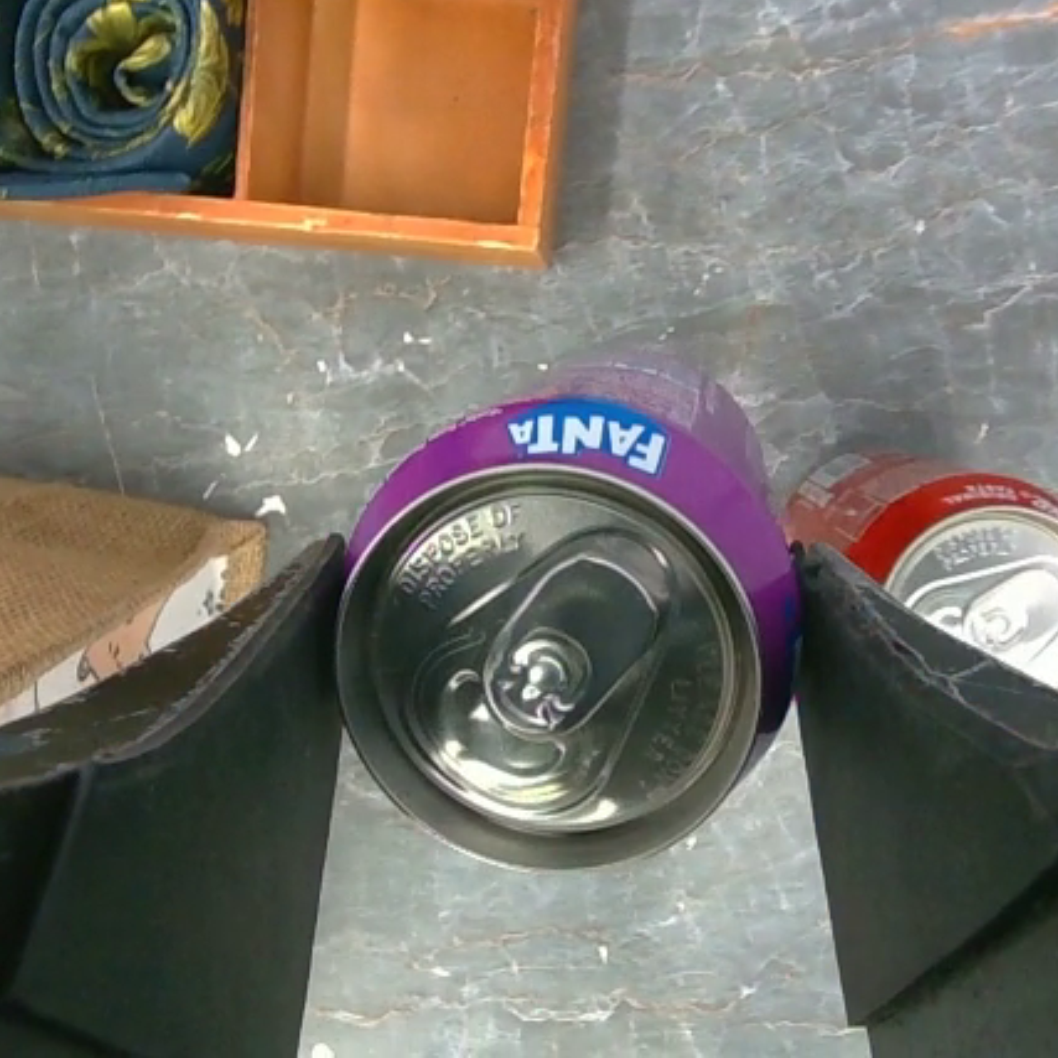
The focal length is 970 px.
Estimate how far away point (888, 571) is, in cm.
21.8
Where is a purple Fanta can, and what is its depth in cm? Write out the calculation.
Location: (568, 618)
Endpoints: (502, 405), (629, 855)
Size in pixels = √((629 − 502)² + (855 − 405)²) = 468 px
True size ≈ 5.9 cm
Distance = focal length × true size / size in pixels = 970 × 5.9 / 468 = 12.2 cm
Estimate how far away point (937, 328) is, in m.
0.32
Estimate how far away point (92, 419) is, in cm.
33.5
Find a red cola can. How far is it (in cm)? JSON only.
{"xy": [979, 551], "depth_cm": 21.5}
